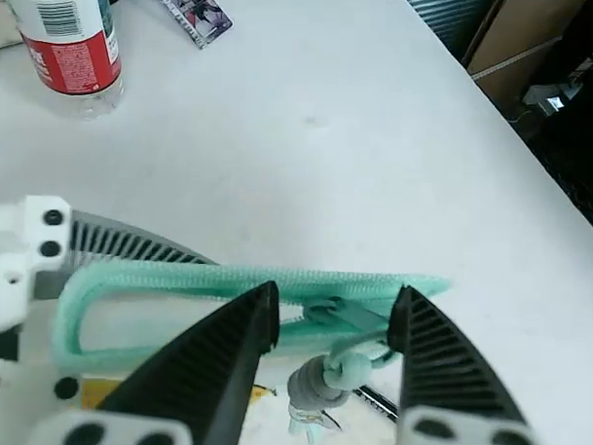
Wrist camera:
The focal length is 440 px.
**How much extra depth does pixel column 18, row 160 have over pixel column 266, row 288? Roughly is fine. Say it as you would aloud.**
Twenty-one centimetres.

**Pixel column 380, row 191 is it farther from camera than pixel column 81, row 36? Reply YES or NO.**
YES.

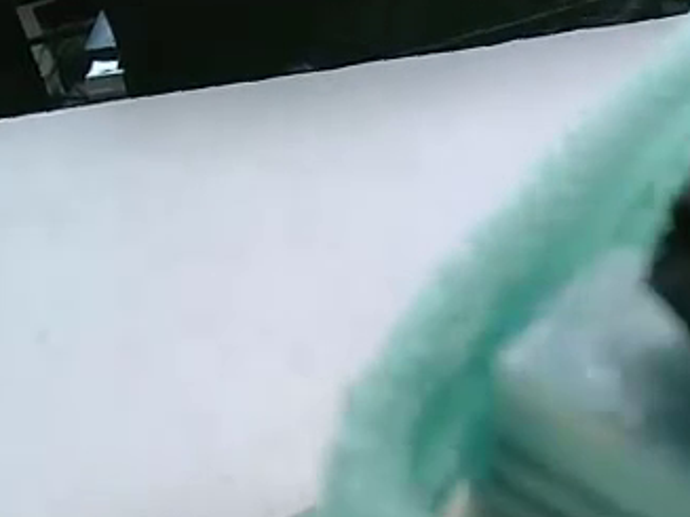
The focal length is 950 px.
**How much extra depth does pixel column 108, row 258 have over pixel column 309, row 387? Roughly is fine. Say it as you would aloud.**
Seven centimetres.

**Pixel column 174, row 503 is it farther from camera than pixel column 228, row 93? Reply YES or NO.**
NO.

